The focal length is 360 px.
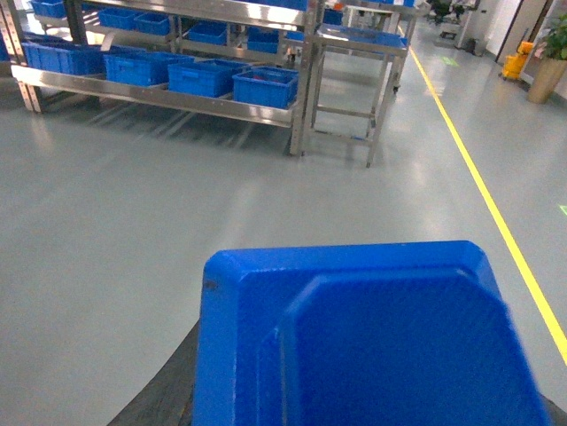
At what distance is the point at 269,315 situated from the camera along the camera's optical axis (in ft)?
0.223

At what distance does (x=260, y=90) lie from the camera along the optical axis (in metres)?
2.186

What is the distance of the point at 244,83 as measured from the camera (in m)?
2.180

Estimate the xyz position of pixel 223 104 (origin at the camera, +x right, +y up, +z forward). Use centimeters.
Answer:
(-42.0, 73.2, 223.2)

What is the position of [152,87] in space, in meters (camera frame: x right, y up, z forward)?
(-0.874, 0.850, 2.260)

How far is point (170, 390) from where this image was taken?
0.229 feet

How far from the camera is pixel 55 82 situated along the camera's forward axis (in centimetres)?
231.7

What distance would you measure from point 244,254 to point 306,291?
2.0 cm

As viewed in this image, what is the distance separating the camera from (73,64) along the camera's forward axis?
2.242 m

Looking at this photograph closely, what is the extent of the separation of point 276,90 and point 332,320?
2.264m

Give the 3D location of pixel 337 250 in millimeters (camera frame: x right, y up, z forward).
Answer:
(9, -6, 70)

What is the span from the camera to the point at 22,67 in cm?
230.3

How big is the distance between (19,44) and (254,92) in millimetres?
1578

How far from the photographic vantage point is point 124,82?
2.327 meters

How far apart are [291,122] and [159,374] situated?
7.508ft

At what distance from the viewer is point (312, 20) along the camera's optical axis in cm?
199.5
